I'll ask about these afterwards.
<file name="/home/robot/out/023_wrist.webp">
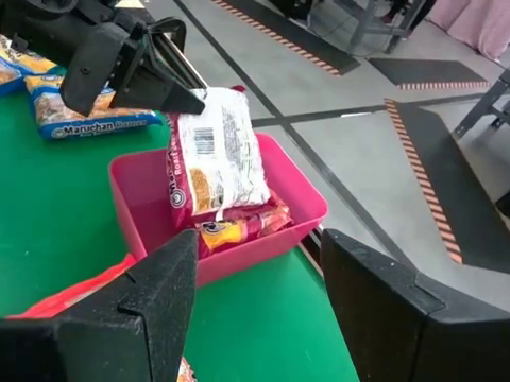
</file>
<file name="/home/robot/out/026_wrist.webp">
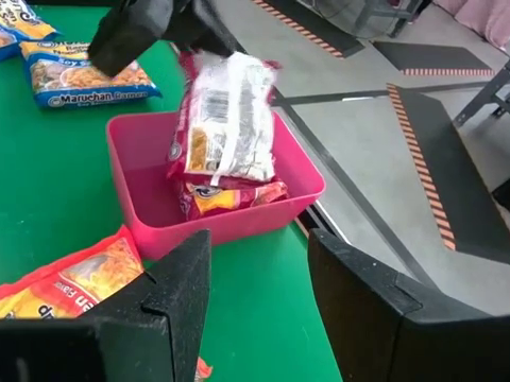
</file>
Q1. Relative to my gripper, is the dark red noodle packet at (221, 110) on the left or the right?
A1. For alignment with the dark red noodle packet at (221, 110), the direction of travel is left.

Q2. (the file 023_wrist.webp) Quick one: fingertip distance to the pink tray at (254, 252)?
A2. The gap between the jaw tips and the pink tray at (254, 252) is about 210 mm.

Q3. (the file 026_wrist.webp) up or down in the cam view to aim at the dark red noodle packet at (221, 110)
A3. To face the dark red noodle packet at (221, 110) head-on, the arm should shift in its camera frame up.

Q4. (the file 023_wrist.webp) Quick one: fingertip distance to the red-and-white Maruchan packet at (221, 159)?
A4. The red-and-white Maruchan packet at (221, 159) is located 213 mm from the end effector's fingertips.

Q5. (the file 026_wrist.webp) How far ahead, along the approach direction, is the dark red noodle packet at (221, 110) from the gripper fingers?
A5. The fingertips would draw level with the dark red noodle packet at (221, 110) after a forward move of 216 mm.

